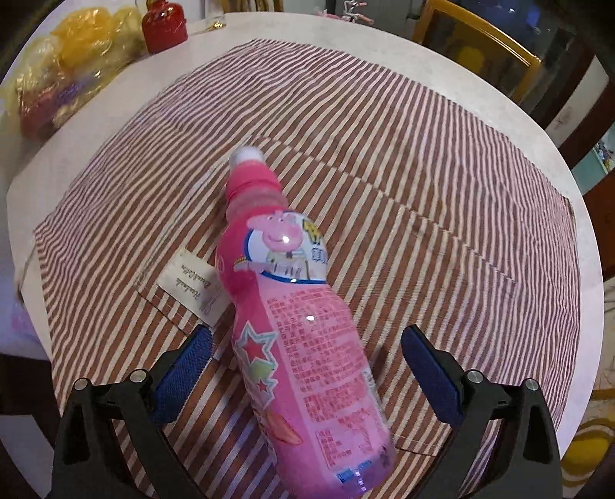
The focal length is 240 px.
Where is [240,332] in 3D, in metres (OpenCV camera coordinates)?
(-0.028, 0.031, 0.094)

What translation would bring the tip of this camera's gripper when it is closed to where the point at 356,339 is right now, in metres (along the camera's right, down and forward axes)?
(0.023, 0.001, -0.030)

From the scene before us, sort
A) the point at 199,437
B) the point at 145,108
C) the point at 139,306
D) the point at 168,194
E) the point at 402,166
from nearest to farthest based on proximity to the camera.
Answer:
the point at 199,437 → the point at 139,306 → the point at 168,194 → the point at 402,166 → the point at 145,108

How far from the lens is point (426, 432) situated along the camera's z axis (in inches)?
4.49

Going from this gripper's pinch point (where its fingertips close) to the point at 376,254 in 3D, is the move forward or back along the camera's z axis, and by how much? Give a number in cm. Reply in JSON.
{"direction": "forward", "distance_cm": 2.2}

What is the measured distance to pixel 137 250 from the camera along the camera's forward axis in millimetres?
143

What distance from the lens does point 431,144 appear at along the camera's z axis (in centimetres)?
19.7

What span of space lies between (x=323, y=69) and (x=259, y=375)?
335 millimetres

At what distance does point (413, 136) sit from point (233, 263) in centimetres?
21.0

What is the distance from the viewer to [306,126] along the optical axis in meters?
0.190

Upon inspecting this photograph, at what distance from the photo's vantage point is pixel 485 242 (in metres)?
0.163

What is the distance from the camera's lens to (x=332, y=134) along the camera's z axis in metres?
0.188

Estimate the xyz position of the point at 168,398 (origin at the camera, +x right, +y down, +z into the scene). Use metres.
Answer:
(-0.052, 0.052, 0.067)

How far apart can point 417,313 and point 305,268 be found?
3.50 inches

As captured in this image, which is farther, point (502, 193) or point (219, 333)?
point (502, 193)

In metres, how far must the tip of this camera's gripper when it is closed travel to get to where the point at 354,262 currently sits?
0.049

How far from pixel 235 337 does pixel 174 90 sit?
0.321 m

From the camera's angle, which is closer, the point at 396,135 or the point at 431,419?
the point at 431,419

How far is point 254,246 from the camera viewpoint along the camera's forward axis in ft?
0.325

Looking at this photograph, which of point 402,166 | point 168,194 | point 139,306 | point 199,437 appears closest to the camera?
point 199,437

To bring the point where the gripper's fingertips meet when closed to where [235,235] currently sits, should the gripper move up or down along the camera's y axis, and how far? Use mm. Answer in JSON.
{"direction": "up", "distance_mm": 46}

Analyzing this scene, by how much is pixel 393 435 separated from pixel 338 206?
0.162 m

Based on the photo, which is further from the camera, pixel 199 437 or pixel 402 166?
pixel 402 166

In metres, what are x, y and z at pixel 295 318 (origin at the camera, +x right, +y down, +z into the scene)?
(-0.004, 0.023, 0.090)

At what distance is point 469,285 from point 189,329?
19.8 cm

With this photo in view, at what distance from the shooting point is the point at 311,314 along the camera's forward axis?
93mm

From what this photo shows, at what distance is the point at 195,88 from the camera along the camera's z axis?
21.5cm
